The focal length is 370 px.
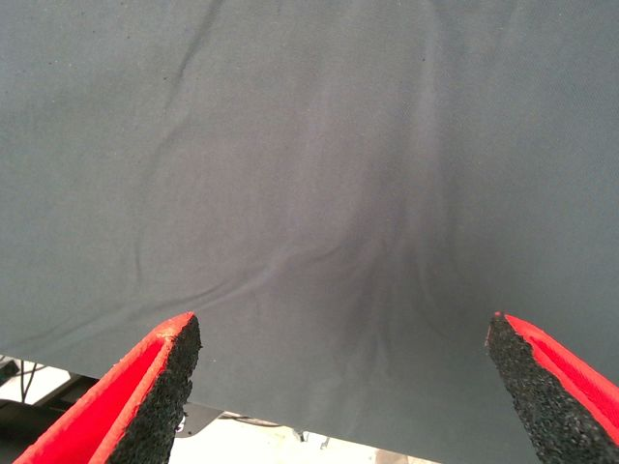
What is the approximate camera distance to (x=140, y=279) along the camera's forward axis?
0.24m

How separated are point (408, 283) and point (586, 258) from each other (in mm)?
110

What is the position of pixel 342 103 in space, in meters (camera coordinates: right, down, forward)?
(0.016, -0.074, 0.205)

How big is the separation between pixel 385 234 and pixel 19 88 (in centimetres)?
22.3

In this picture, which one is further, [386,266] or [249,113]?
[386,266]

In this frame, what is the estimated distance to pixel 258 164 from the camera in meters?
0.21

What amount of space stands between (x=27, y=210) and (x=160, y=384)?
0.21m

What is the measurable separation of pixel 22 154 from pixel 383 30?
216 millimetres

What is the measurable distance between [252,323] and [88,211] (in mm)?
123

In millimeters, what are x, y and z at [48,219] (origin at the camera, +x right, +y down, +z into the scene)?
(-162, -12, 226)

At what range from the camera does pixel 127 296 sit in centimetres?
24.0

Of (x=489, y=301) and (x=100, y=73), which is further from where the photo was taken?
(x=489, y=301)

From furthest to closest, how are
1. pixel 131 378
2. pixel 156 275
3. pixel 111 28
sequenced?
pixel 156 275, pixel 111 28, pixel 131 378

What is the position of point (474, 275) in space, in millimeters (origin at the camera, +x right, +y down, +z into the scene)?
(101, 23, 232)

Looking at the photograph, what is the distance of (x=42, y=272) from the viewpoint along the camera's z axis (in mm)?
236

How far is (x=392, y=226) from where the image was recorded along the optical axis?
8.83 inches

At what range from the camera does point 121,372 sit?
73 mm

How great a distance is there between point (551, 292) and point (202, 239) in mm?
222

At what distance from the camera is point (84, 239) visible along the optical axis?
229 millimetres

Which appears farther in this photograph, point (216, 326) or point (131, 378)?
point (216, 326)

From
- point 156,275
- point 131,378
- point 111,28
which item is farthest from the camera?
point 156,275

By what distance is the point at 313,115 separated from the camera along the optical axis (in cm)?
20.7

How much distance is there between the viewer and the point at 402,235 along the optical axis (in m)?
0.23
